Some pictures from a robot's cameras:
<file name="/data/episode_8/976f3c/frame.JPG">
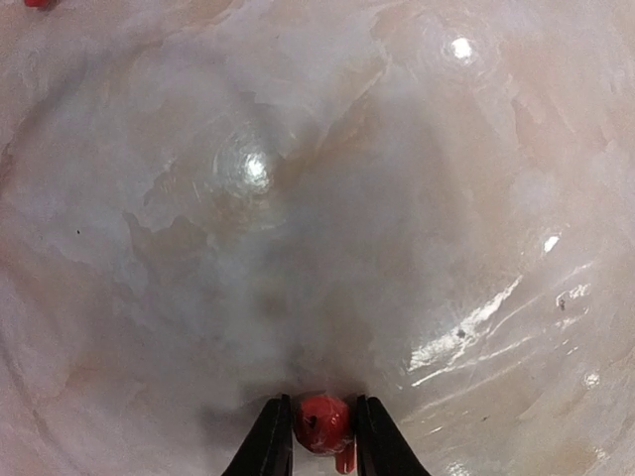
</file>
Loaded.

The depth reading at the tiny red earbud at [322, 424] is 8.5 cm.
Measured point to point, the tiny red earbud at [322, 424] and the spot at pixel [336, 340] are 2.4 cm apart.
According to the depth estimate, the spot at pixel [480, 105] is 8.2 cm from the camera.
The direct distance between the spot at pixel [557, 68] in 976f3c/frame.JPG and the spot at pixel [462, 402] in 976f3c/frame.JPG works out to 10.7 cm.
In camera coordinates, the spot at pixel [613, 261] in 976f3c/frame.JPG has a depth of 9.0 cm.
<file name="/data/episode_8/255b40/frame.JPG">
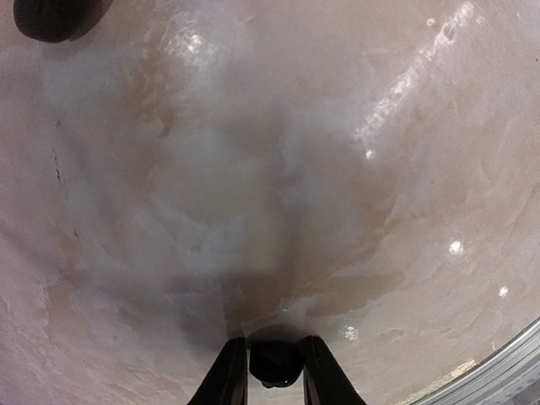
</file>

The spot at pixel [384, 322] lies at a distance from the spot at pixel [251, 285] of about 4.7 cm.
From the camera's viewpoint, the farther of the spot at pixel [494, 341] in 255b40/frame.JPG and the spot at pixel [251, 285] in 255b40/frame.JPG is the spot at pixel [494, 341] in 255b40/frame.JPG.
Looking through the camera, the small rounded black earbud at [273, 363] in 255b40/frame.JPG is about 8.4 cm away.
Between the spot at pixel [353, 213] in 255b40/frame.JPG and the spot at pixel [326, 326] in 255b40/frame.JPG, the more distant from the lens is the spot at pixel [326, 326] in 255b40/frame.JPG.
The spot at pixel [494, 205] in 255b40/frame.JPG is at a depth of 6.5 cm.
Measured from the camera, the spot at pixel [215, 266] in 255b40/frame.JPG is 7.4 cm away.
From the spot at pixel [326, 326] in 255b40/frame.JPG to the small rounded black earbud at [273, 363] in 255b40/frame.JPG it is 2.0 cm.
